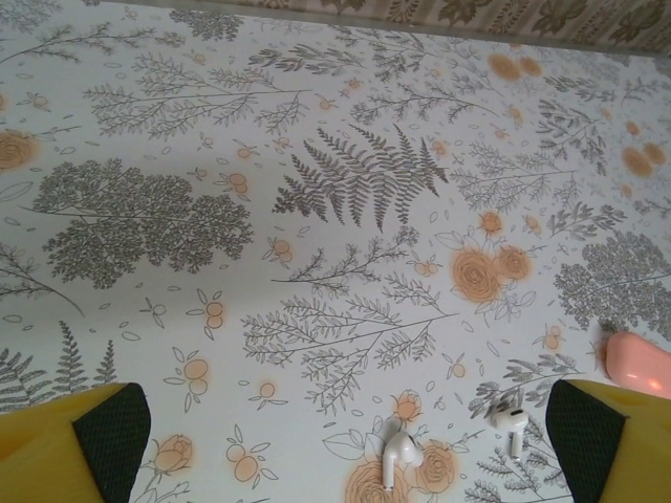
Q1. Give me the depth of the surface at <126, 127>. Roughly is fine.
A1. 0.28 m.

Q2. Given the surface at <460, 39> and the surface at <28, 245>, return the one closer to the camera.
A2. The surface at <28, 245>.

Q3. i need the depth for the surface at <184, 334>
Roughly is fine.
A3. 0.24 m.

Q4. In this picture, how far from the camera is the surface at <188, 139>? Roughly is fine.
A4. 0.30 m.

